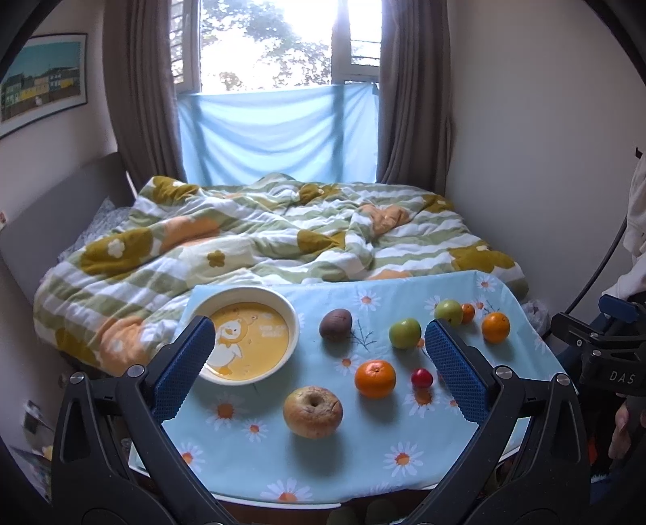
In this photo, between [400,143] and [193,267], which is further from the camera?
[400,143]

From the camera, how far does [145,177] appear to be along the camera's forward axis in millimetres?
1257

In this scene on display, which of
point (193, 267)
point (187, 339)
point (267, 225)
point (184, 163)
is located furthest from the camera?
point (184, 163)

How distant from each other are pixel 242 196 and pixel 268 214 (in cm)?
14.9

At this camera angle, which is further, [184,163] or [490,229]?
[184,163]

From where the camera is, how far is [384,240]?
3.139 ft

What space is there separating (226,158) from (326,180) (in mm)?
679

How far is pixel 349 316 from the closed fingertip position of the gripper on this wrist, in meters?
0.278

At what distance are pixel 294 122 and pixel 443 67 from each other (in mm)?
982

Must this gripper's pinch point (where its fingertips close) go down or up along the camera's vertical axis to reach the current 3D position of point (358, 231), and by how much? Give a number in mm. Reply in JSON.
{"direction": "up", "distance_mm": 91}

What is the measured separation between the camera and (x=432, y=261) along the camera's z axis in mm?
757

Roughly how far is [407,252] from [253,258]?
0.544 metres

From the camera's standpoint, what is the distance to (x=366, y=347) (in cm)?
37.3

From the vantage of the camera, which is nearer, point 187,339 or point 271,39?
point 187,339

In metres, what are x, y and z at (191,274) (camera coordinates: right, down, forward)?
(-0.433, 0.090, 0.745)

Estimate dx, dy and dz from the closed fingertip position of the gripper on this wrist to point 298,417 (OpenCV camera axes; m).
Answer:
(-0.025, 0.156, 0.100)

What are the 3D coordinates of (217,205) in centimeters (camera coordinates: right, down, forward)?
(-41.7, -16.6, 93.0)

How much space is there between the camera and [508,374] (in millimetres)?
59

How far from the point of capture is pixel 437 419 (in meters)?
0.258

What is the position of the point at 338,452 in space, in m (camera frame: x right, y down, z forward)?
(0.022, 0.257, 0.234)

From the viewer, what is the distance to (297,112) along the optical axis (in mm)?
1366

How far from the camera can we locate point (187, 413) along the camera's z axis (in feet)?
0.857

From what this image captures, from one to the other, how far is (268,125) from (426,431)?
1.593 metres

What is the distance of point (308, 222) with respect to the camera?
1060 mm

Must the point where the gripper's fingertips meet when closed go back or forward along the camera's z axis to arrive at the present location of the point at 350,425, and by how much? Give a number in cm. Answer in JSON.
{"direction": "forward", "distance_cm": 13.5}

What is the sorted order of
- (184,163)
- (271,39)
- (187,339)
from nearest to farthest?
(187,339)
(271,39)
(184,163)

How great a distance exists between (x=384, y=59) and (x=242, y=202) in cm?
108.6
